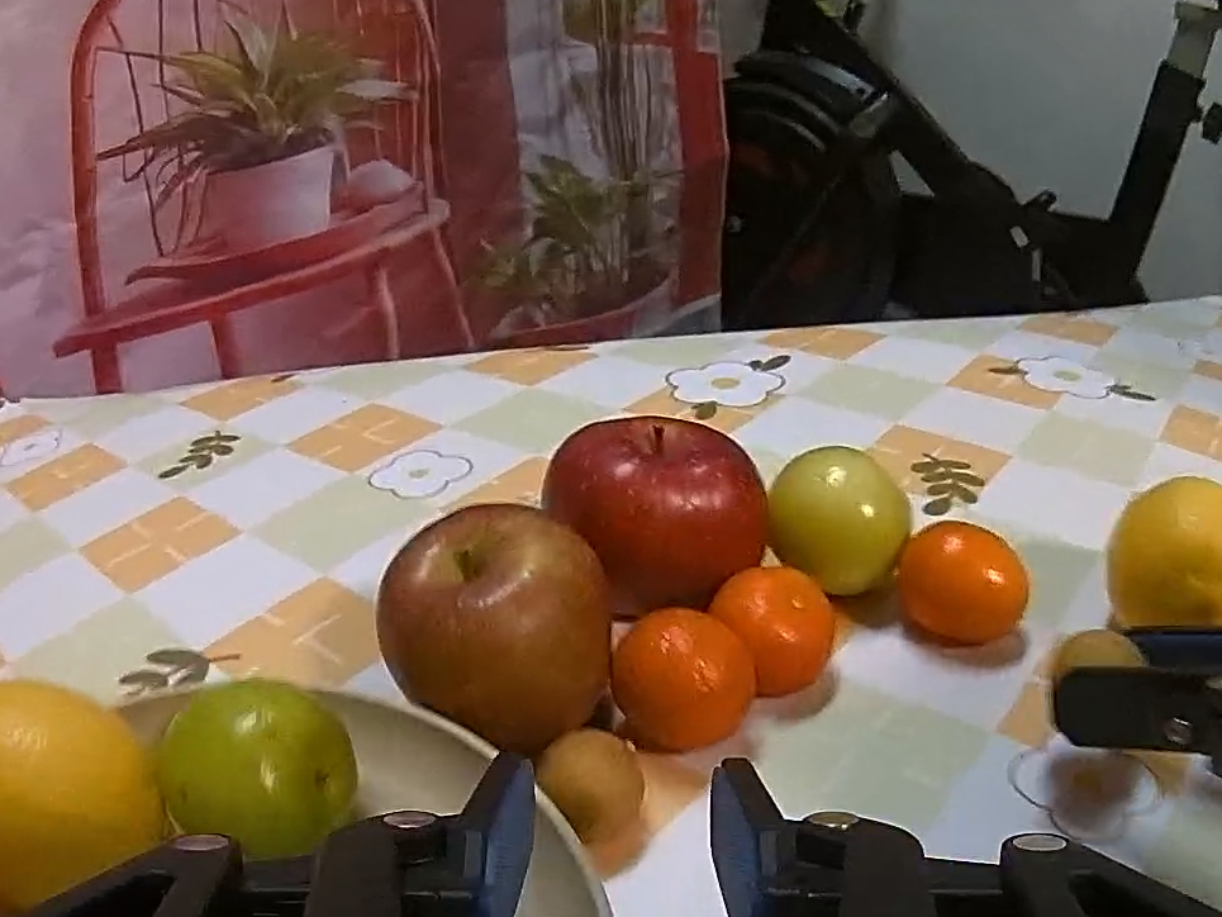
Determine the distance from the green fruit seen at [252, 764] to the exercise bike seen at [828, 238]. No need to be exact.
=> Approximately 141 cm.
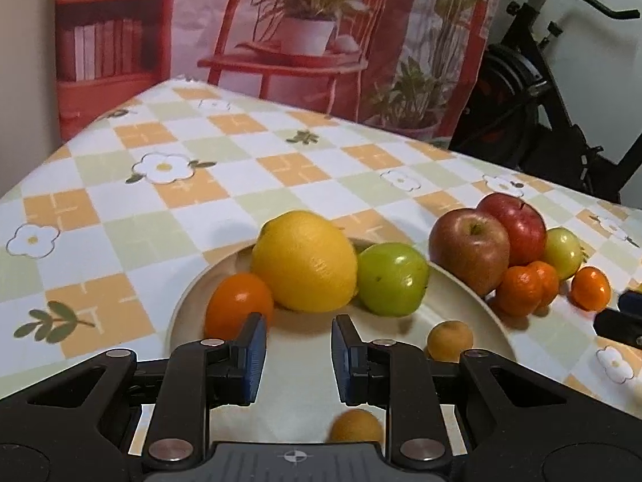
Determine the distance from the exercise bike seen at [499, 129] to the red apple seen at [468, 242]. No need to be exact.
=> Approximately 135 cm.
